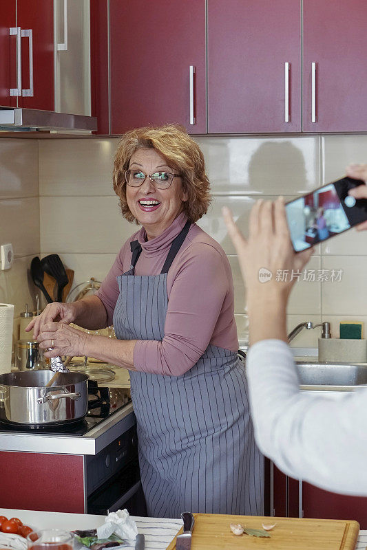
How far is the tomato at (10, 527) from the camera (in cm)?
299.1
